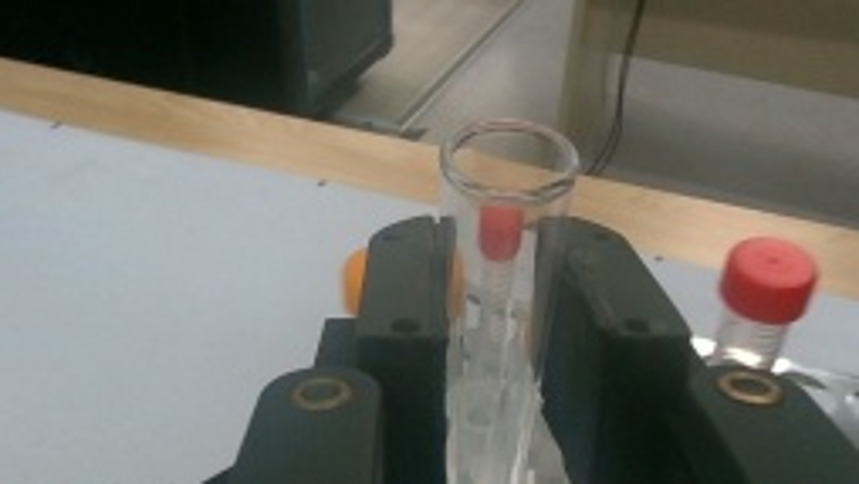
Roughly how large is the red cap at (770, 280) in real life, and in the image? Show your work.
Real size ≈ 2.0 cm
Opposite edges: (725, 265), (808, 293)
Apparent size = √((808 - 725)² + (293 - 265)²) = 88 px
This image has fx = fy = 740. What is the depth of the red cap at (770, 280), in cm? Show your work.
Distance from the camera = focal length · real size / apparent size = 740 · 2.0 / 88 = 16.8 cm
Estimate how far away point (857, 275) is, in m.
0.420
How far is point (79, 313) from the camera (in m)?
0.354
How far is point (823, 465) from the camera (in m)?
0.063
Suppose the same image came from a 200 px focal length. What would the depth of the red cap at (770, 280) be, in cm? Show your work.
Distance from the camera = focal length · real size / apparent size = 200 · 2.0 / 88 = 4.5 cm
